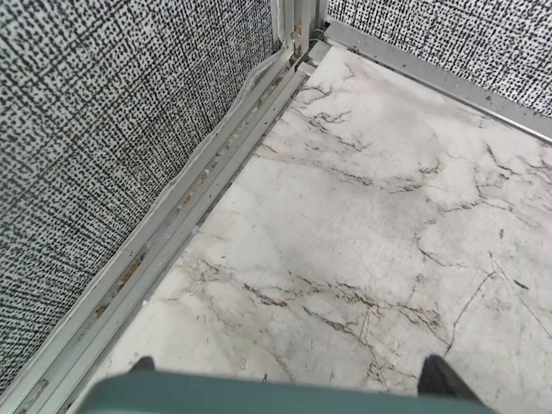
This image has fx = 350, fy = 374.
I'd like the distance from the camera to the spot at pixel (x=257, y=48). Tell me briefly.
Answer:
Around 347 mm.
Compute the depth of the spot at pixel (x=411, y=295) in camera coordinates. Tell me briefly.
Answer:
Around 229 mm.
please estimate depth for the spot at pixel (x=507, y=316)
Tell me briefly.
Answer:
Close to 221 mm.
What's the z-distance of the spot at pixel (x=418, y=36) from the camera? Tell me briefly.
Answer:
304 mm or so.
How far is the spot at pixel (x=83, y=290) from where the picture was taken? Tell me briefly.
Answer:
Estimated at 298 mm.
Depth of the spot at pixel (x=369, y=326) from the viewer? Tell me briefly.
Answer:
Around 224 mm.
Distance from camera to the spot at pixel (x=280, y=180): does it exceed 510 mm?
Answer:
No
